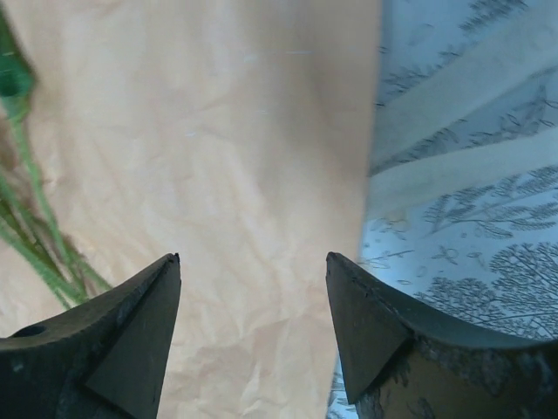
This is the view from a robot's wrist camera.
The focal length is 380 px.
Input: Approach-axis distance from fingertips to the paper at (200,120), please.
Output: 9.4 centimetres.
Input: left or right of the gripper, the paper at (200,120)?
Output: Left.
